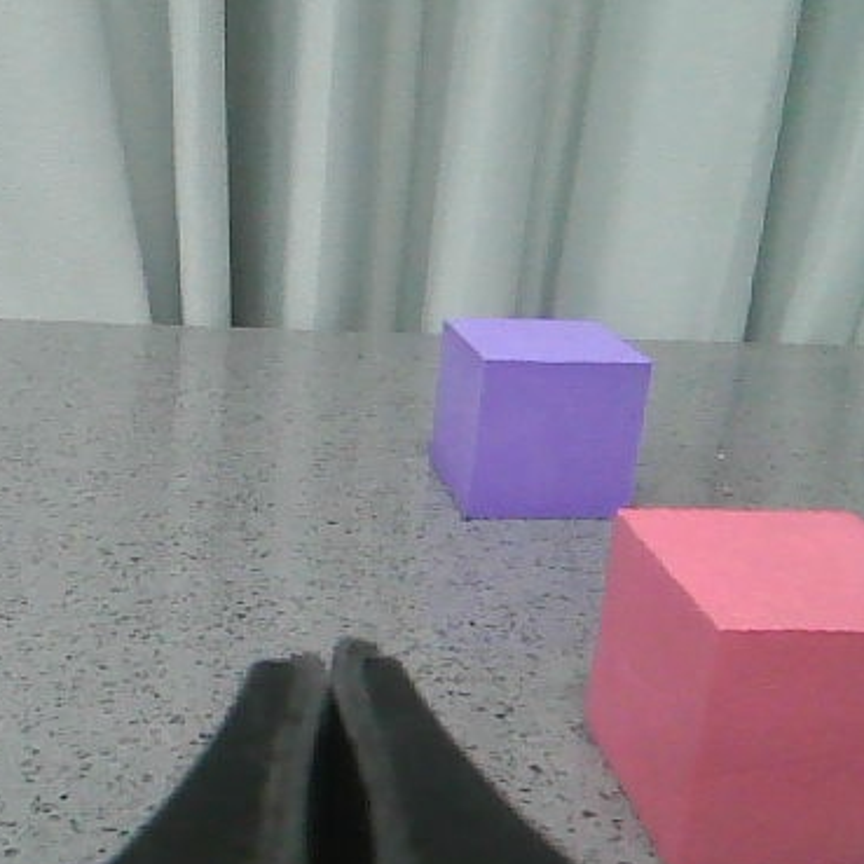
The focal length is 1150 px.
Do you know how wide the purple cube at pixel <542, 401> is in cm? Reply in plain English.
Close to 7.9 centimetres.

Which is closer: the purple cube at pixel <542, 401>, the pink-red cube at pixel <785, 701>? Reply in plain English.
That's the pink-red cube.

